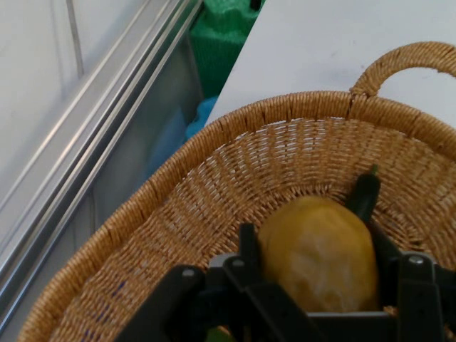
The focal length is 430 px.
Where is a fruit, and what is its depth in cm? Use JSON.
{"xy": [318, 254], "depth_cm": 14.7}
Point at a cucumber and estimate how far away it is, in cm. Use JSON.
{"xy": [361, 199], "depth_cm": 33.8}
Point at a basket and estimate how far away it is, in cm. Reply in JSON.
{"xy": [282, 149], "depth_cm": 37.0}
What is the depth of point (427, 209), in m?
0.342
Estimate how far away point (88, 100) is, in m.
0.546
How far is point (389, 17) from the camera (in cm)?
50.8
